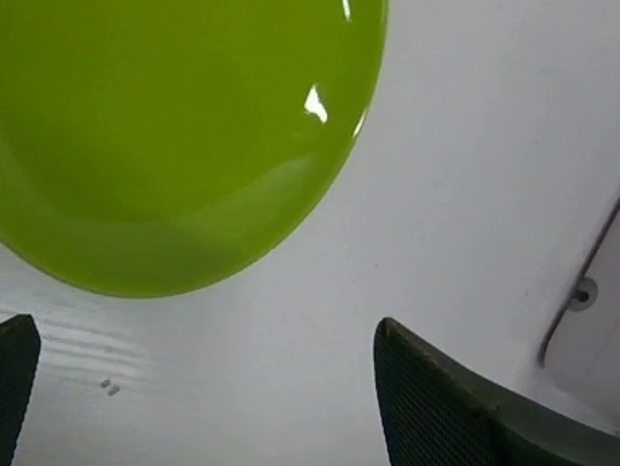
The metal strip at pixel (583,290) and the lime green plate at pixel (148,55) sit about 40.1 cm from each other.
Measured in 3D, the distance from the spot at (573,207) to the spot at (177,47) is 32.7 cm.
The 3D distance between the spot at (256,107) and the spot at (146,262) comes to 6.4 cm.
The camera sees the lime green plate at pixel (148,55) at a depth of 18.0 cm.
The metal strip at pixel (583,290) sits 48.6 cm from the camera.
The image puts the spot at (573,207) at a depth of 43.6 cm.
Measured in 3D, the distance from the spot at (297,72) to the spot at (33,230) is 10.5 cm.
